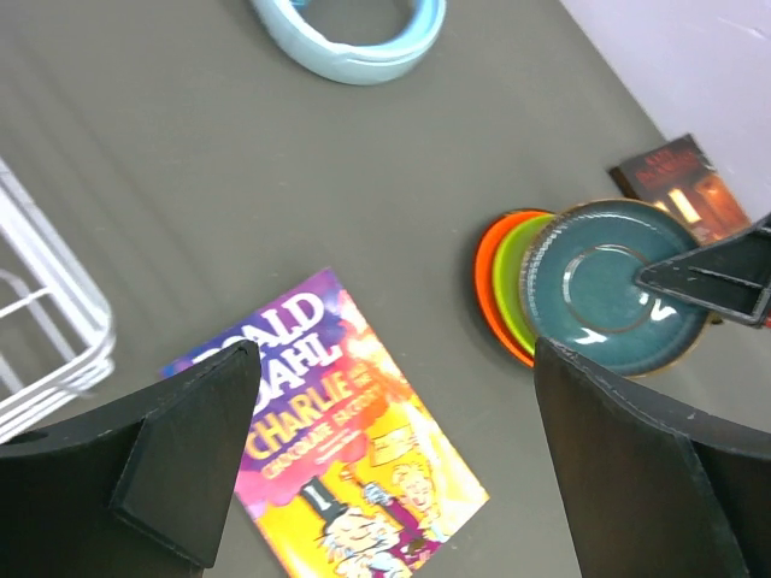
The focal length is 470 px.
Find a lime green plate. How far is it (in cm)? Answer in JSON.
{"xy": [510, 273], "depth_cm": 38.1}
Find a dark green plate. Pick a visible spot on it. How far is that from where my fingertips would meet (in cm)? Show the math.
Where the fingertips would meet: pixel (394, 350), depth ≈ 14.9 cm
Dark green plate: pixel (614, 302), depth ≈ 36.0 cm
Ahead = object depth − fingertip depth = 36.0 − 14.9 = 21.1 cm
Right of the fingertips ≈ 17.1 cm
Down from the fingertips ≈ -0.9 cm
Straight-line distance = √(ahead² + right² + down²) = √(21.1² + 17.1² + (-0.9)²) = 27.2 cm
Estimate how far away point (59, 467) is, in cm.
6.3
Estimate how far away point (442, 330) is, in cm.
37.8
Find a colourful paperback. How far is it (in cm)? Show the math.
Location: (343, 463)
Edges: (242, 503), (411, 386)
Size in the image = √((411 − 242)² + (503 − 386)²) = 206 px
Physical size ≈ 12.9 cm
Depth = focal length × physical size / size in the image = 470 × 12.9 / 206 = 29.4 cm
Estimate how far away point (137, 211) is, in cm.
33.4
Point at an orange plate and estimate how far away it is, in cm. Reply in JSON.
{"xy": [488, 290], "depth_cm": 37.6}
